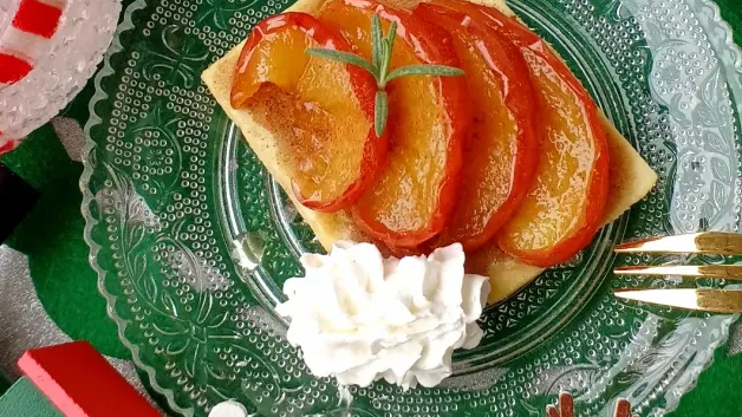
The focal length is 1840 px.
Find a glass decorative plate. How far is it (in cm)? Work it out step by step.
Position in the image: (252, 239)
Opposite edges: (119, 330), (713, 10)
Apparent size = sqrt((713 - 119)^2 + (330 - 10)^2) = 675 px
True size: about 19.1 cm
Distance from the camera = focal length * true size / apparent size = 1840 * 19.1 / 675 = 52.1 cm
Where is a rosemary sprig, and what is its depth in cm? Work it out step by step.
Position in the image: (384, 66)
Opposite edges: (308, 47), (461, 77)
Apparent size = sqrt((461 - 308)^2 + (77 - 47)^2) = 156 px
True size: about 4.1 cm
Distance from the camera = focal length * true size / apparent size = 1840 * 4.1 / 156 = 48.4 cm
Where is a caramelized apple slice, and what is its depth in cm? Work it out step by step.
Position in the image: (410, 128)
Opposite edges: (391, 10), (422, 245)
Apparent size = sqrt((422 - 391)^2 + (245 - 10)^2) = 237 px
True size: about 6.3 cm
Distance from the camera = focal length * true size / apparent size = 1840 * 6.3 / 237 = 48.9 cm
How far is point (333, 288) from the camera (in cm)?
48.7
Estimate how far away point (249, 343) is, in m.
0.505
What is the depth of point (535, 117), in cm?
49.7
